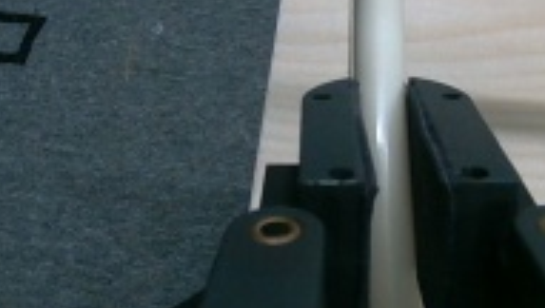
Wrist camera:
### How far off is point 449,9 from point 121,84, in cm? Spell it out.
seventy-nine centimetres

### Compare point 492,272 with point 41,121: which one is closer to the camera?
point 492,272

### How far do you reckon point 41,121 is from point 492,272, in cm? Spell it out.
ninety-three centimetres

### How much distance lies between point 27,229 and point 101,44, point to point, in cm? Spell it out.
thirty-one centimetres

### Distance of point 121,84 from the lens, in cm? Spell it out.
ninety-six centimetres

